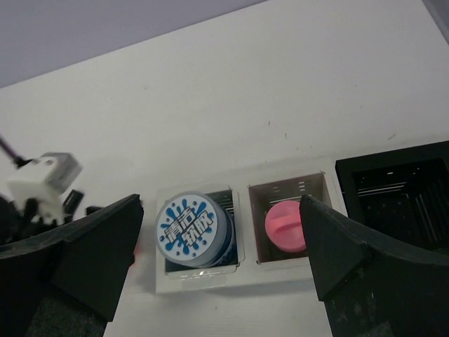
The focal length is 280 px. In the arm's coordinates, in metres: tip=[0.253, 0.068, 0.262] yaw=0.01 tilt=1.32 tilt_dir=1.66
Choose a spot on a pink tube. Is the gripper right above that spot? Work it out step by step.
Pink tube: pixel (286, 226)
Going straight down, the gripper lands at: (267, 242)
Offset right in the picture: about 0.024 m
Offset up in the picture: about 0.006 m
Picture right, in the arm's axes = (cos(yaw), sin(yaw)) = (cos(0.01), sin(0.01)) = (1.000, 0.010)
Picture up, in the arm's axes = (-sin(yaw), cos(yaw)) = (-0.010, 1.000)
Move = offset right * picture right + offset up * picture up = 0.024 * (1.000, 0.010) + 0.006 * (-0.010, 1.000) = (0.024, 0.006) m
Goal = tip + move = (0.253, 0.068) + (0.024, 0.006) = (0.277, 0.074) m
Distance to move = sqrt(0.024^2 + 0.006^2) = 0.025 m
Lined up (within 0.02 m)? 0.025 >= 0.02, so no
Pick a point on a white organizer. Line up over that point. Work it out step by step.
White organizer: pixel (243, 224)
Going straight down, the gripper lands at: (267, 242)
Offset right in the picture: about -0.019 m
Offset up in the picture: about 0.015 m
Picture right, in the arm's axes = (cos(yaw), sin(yaw)) = (cos(0.01), sin(0.01)) = (1.000, 0.010)
Picture up, in the arm's axes = (-sin(yaw), cos(yaw)) = (-0.010, 1.000)
Move = offset right * picture right + offset up * picture up = -0.019 * (1.000, 0.010) + 0.015 * (-0.010, 1.000) = (-0.019, 0.015) m
Goal = tip + move = (0.253, 0.068) + (-0.019, 0.015) = (0.234, 0.083) m
Distance to move = sqrt((-0.019)^2 + 0.015^2) = 0.024 m
Lined up already (within 0.02 m)? 0.024 >= 0.02, so no
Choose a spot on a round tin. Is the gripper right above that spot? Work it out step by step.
Round tin: pixel (193, 228)
Going straight down, the gripper lands at: (267, 242)
Offset right in the picture: about -0.054 m
Offset up in the picture: about 0.007 m
Picture right, in the arm's axes = (cos(yaw), sin(yaw)) = (cos(0.01), sin(0.01)) = (1.000, 0.010)
Picture up, in the arm's axes = (-sin(yaw), cos(yaw)) = (-0.010, 1.000)
Move = offset right * picture right + offset up * picture up = -0.054 * (1.000, 0.010) + 0.007 * (-0.010, 1.000) = (-0.054, 0.006) m
Goal = tip + move = (0.253, 0.068) + (-0.054, 0.006) = (0.199, 0.074) m
Distance to move = sqrt((-0.054)^2 + 0.006^2) = 0.054 m
Lined up (within 0.02 m)? 0.054 >= 0.02, so no
